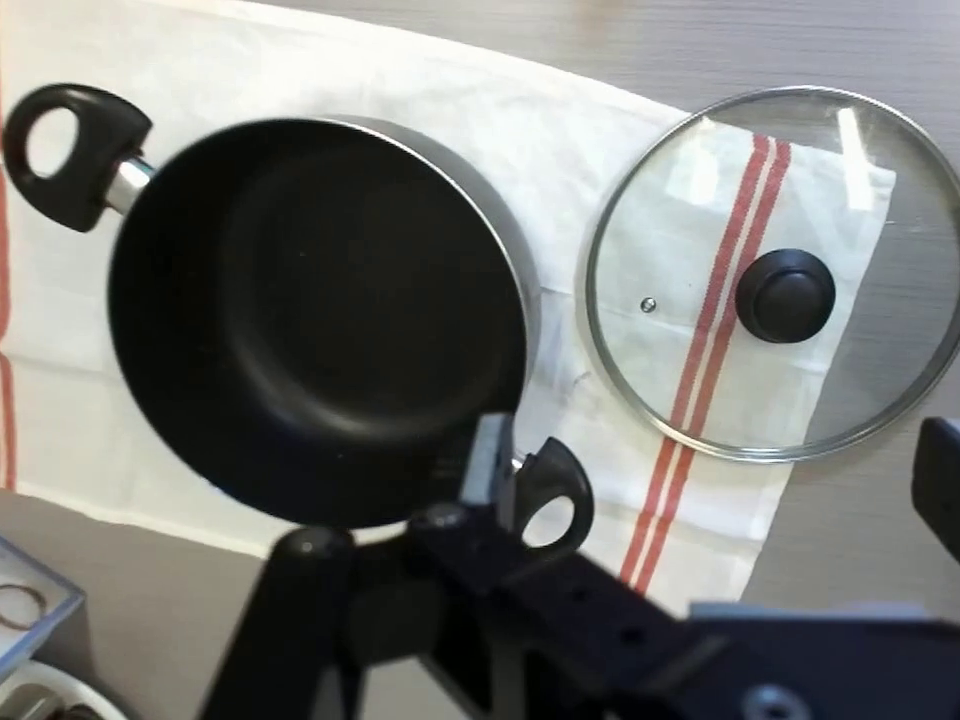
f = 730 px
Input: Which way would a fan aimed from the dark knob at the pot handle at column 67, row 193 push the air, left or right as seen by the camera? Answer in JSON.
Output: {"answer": "left"}
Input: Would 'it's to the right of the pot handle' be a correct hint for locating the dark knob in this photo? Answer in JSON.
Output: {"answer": "yes"}
